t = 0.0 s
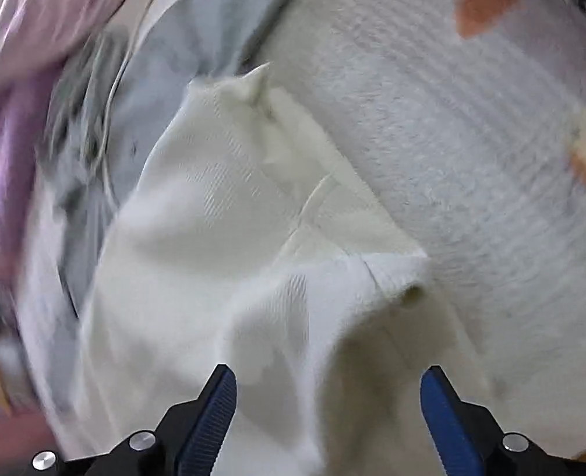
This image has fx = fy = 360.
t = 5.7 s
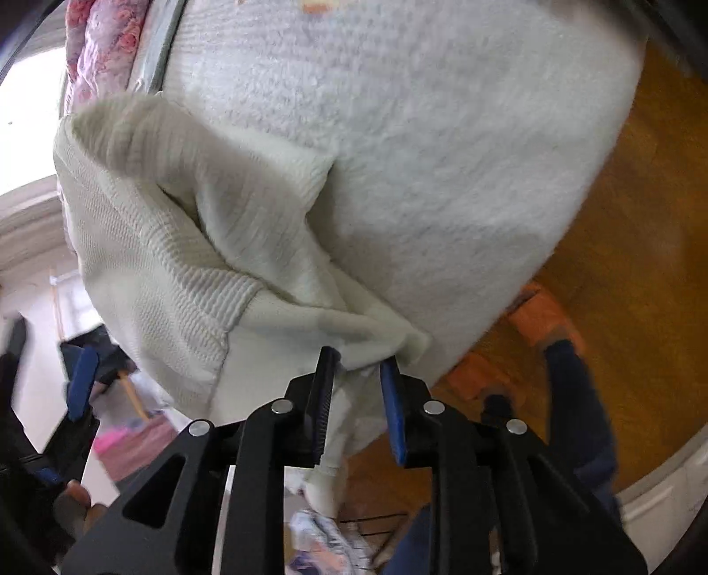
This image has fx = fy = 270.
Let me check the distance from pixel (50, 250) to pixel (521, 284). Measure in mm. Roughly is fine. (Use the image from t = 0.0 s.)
648 mm
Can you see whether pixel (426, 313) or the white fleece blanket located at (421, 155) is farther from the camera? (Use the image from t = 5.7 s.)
pixel (426, 313)
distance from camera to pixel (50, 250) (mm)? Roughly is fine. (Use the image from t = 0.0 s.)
518 mm
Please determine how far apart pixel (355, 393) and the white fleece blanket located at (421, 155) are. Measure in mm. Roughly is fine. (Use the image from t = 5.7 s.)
106 mm
